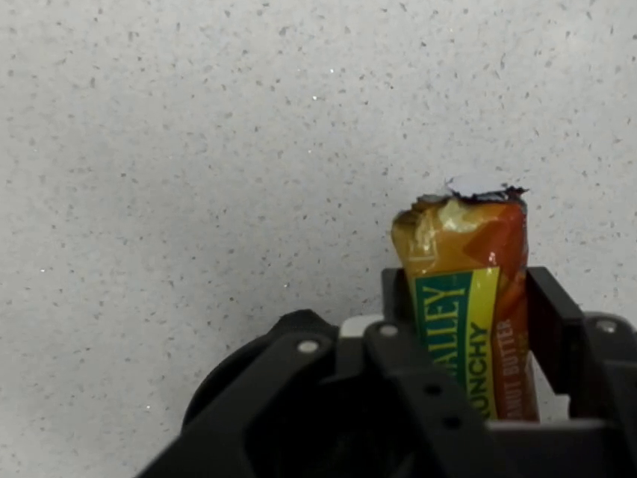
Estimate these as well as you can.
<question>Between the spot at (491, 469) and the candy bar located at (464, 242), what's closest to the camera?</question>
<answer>The spot at (491, 469) is the nearer one.</answer>
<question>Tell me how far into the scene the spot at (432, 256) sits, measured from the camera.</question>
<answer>It's about 6.2 inches away.</answer>
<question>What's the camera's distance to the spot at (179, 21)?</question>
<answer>About 9.8 inches.</answer>
